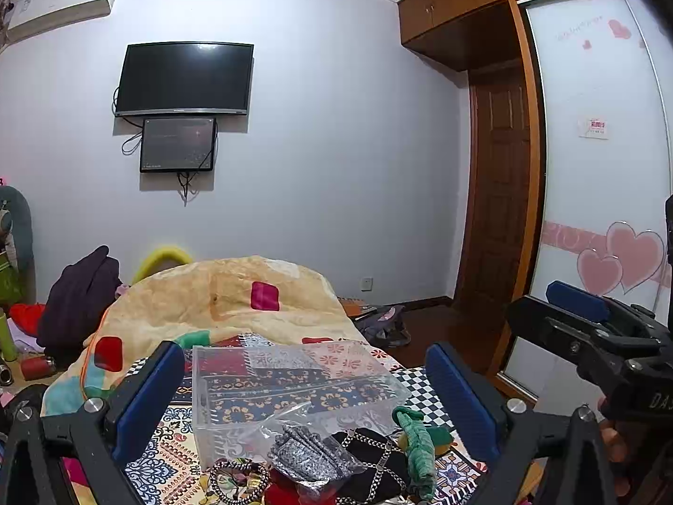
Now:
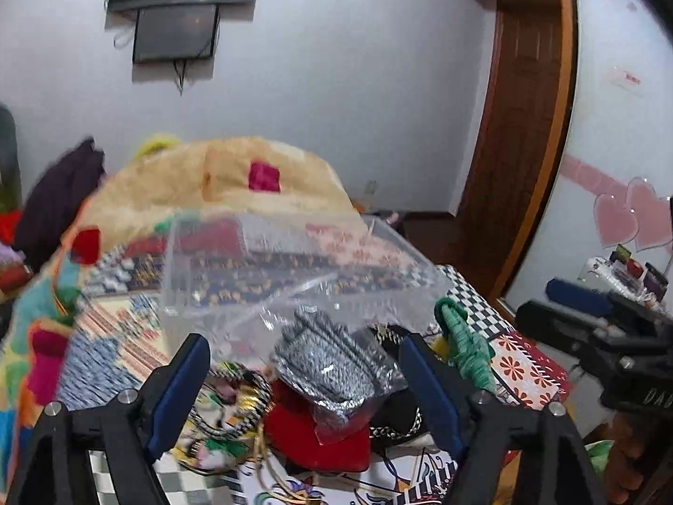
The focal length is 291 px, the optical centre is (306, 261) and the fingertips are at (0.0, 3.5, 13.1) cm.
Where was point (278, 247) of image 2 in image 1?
[277, 364]
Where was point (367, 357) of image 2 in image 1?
[332, 454]
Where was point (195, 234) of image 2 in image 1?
[209, 358]
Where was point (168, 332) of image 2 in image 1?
[194, 436]
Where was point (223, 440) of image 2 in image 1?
out of view
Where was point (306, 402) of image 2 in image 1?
[292, 482]
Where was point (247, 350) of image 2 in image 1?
[253, 450]
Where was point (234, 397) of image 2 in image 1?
[245, 480]
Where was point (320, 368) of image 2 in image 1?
[299, 461]
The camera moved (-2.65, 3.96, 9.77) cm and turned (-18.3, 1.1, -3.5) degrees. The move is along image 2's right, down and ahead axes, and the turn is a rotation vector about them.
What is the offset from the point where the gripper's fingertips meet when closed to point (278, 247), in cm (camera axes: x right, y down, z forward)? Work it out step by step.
Same point in image 1: (277, 364)
Lens distortion: too large to triangulate
Depth: about 34.4 cm
Right of the camera = (x - centre x) * depth / focal length = (278 - 306) * 34.4 / 291 = -3.3 cm
Down from the camera = (y - centre y) * depth / focal length = (247 - 261) * 34.4 / 291 = -1.7 cm
From the fingertips = (right, down, depth) - fingertips = (-3.3, -1.7, 34.4) - (0.0, 3.5, 13.1) = (-3.3, -5.2, 21.3) cm
Would closing now pinch that exact spot? no
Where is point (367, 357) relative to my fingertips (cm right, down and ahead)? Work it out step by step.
Same point in image 1: (332, 454)
Lens distortion: large, but it mostly cancels out here
With the camera's turn undone = (332, 454) rotated by (18.3, -1.1, 3.5) degrees = (316, 341)
Disparity in x = 316 - 367 = -51 px
Pixels from centre = 316 - 306 = 10 px
Depth = (focal length * move right - pixels from centre * move ahead) / disparity = (291 * (-2.65) - 10 * 9.77) / (-51) = (-771.15 - 97.7) / (-51) = -868.85 / (-51) = 17.0 cm
Right of the camera: about 3.8 cm
Down from the camera: about 6.0 cm
From the fingertips = (right, down, depth) - fingertips = (3.8, 6.0, 17.0) - (0.0, 3.5, 13.1) = (3.8, 2.5, 3.9) cm
Would closing now pinch that exact spot? no
